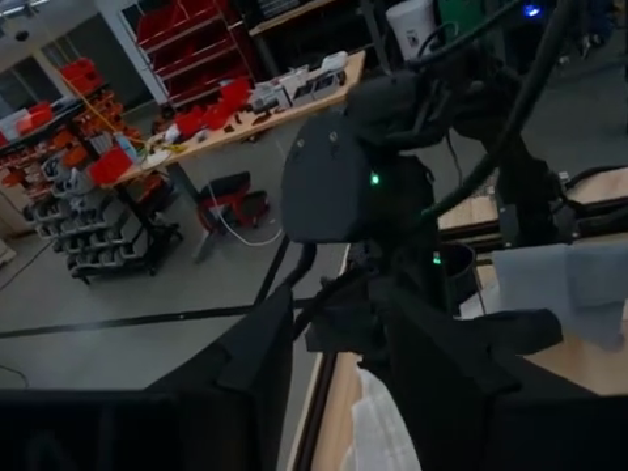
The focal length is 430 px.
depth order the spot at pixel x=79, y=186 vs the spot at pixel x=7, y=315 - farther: spot at pixel x=7, y=315
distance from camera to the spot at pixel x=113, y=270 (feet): 11.8
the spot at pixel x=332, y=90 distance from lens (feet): 7.9
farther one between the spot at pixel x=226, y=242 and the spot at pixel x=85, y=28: spot at pixel x=85, y=28
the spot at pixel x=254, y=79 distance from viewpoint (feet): 17.7
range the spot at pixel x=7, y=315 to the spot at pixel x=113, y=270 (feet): 4.5
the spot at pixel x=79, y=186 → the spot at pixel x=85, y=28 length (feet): 11.5
